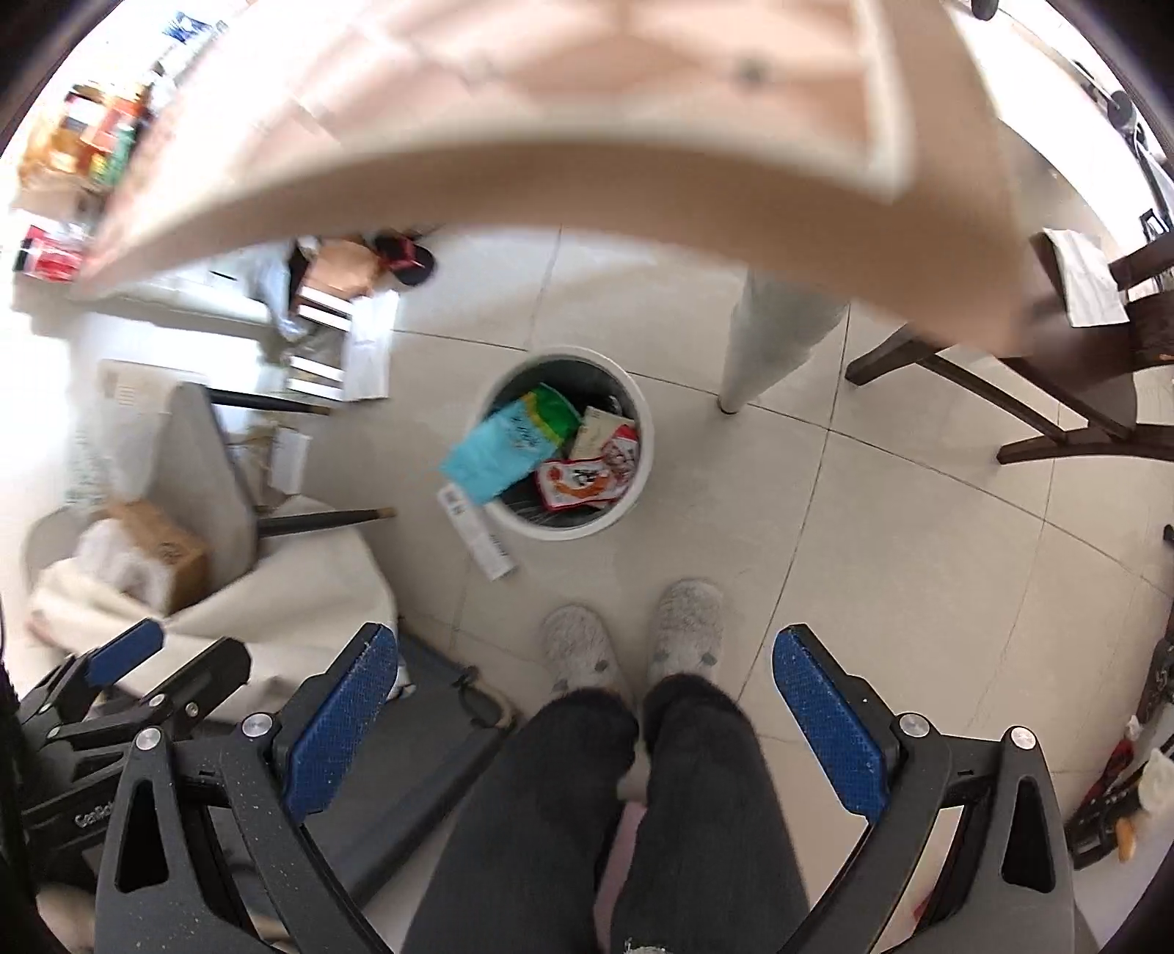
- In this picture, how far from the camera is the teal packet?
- 638 mm.
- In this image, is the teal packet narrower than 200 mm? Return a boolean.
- True
